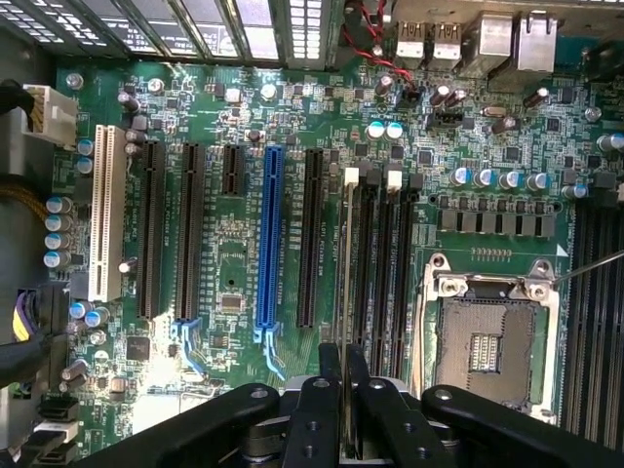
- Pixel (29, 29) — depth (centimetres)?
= 17.3
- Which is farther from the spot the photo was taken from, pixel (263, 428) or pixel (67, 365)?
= pixel (67, 365)
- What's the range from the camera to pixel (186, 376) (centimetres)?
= 20.0
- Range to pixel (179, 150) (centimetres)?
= 20.0
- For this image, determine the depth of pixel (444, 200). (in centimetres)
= 20.1
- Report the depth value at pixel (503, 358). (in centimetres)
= 20.2
